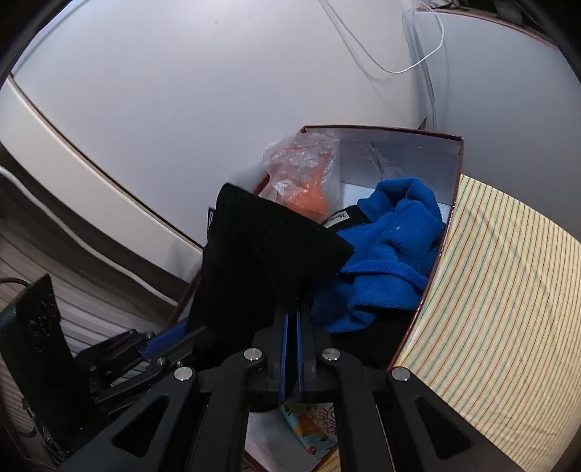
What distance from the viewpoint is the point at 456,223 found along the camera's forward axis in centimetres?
21.5

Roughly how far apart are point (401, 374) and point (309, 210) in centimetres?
19.6

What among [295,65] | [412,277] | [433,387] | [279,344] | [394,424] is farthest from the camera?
[295,65]

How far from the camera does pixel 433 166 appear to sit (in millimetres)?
182

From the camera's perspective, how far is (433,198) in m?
0.156

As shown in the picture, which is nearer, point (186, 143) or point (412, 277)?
point (412, 277)

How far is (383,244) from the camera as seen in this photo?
152mm

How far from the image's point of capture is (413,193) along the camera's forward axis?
0.535ft

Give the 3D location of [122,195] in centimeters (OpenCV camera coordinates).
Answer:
(-14.0, -4.7, 14.2)

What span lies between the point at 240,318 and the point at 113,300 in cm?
27.1

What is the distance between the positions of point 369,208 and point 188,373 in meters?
0.217

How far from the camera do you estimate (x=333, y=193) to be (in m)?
0.257

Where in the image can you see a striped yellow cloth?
(501, 290)

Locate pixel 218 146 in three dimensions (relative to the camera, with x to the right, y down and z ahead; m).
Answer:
(-0.071, -0.101, 0.189)

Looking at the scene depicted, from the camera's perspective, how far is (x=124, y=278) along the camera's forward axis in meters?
0.261

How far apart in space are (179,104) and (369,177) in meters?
0.232

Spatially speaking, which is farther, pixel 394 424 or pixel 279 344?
pixel 279 344

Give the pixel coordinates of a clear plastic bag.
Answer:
[304,174]

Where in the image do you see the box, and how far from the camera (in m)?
(458,163), 0.146 m

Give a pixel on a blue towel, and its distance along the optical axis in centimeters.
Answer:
(392, 247), 14.8 centimeters

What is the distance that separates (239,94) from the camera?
173 mm
